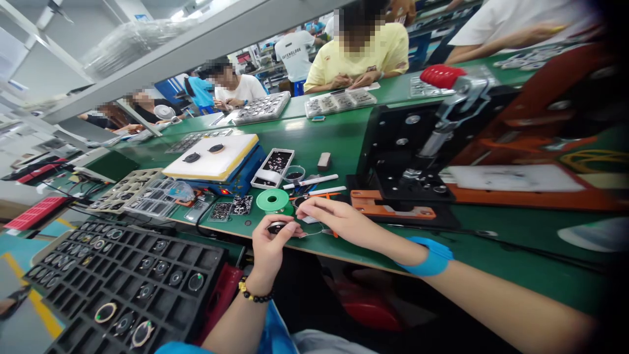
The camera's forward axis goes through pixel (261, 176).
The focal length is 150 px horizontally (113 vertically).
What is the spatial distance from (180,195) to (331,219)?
431 millimetres

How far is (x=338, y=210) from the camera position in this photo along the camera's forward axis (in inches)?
9.14

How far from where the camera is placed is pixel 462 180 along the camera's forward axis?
0.933 ft

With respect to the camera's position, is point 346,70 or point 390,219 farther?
point 346,70

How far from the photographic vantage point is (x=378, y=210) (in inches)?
11.22

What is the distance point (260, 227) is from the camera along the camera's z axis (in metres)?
0.283

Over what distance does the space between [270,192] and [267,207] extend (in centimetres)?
4.7

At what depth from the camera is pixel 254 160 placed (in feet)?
1.528

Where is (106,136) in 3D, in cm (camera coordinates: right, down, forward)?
(-105.9, -36.2, 104.7)

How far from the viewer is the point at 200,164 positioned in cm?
40.5

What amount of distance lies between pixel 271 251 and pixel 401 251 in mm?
173

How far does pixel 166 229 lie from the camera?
746 mm

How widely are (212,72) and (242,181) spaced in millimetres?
991

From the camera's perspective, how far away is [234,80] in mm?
1026

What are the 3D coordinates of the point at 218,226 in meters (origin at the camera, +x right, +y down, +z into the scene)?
(-0.112, 0.172, 0.403)

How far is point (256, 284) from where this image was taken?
0.254 metres

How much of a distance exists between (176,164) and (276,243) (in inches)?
14.81

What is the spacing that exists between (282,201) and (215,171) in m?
0.183

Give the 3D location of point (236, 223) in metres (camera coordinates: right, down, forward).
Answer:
(-0.063, 0.160, 0.392)
